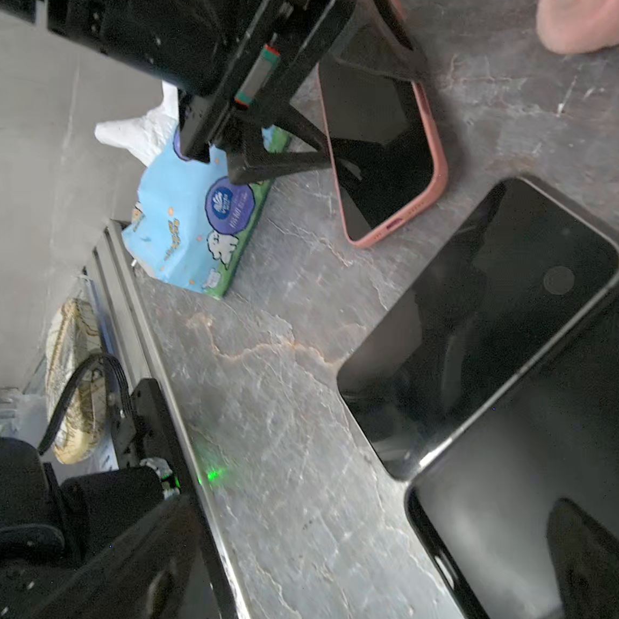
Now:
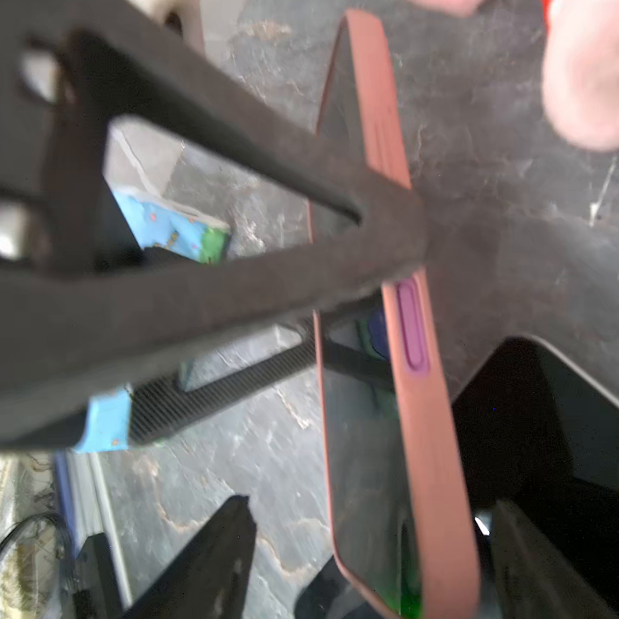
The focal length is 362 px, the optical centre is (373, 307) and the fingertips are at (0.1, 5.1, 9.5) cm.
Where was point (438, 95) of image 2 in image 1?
[468, 35]
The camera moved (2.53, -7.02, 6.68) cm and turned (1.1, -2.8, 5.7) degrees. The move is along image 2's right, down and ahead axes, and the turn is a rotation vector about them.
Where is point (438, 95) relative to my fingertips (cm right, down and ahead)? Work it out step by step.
In image 1: (468, 35)
Lens distortion: small, but non-square pixels can throw off triangulation
Depth ≈ 14.4 cm
Right of the camera ≈ 2.6 cm
Down from the camera ≈ -7.9 cm
Offset = (right, down, depth) − fingertips = (2.6, -7.9, 14.4) − (0.1, 5.1, 9.5) = (2.5, -13.0, 4.9) cm
Would the fingertips close on that exact spot? no
